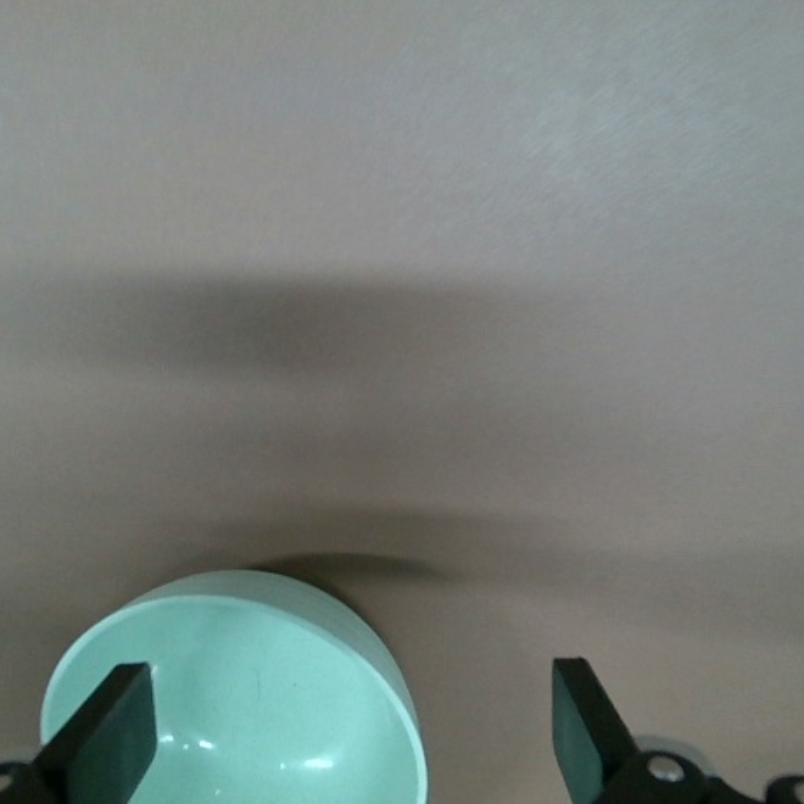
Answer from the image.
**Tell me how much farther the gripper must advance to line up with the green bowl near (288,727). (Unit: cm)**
10.5

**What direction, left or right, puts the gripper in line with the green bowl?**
left

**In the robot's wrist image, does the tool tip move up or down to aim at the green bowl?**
down

